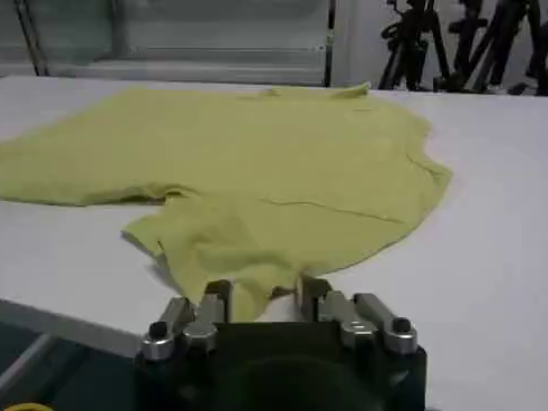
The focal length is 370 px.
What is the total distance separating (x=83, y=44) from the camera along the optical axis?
134.1cm

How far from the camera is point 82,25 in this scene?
4.459 ft

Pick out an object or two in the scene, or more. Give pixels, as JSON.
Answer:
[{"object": "T-shirt", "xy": [233, 169]}]

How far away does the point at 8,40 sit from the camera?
62.19 inches

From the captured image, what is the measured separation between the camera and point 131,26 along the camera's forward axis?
1.510 meters

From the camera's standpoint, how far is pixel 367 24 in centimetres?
149.1

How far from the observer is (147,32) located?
144.0cm

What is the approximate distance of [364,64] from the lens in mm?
1566
